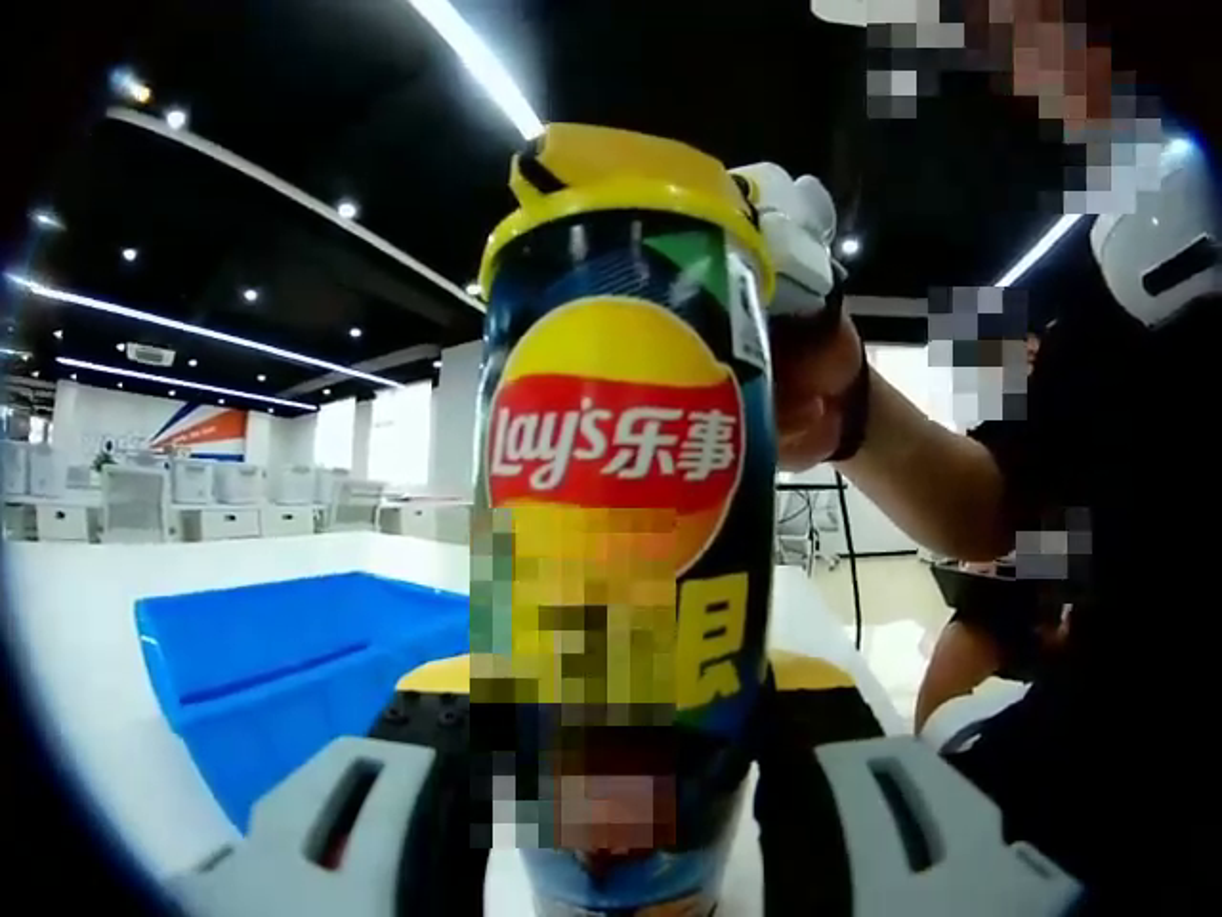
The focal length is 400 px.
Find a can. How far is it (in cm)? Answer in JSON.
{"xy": [621, 516], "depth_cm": 6.5}
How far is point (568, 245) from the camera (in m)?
0.068
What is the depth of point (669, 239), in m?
0.068
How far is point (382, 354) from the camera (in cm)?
462.6
